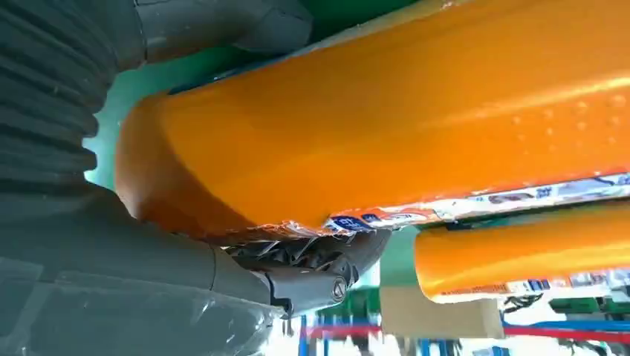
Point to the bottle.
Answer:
[417, 111]

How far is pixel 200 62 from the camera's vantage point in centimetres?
12.5
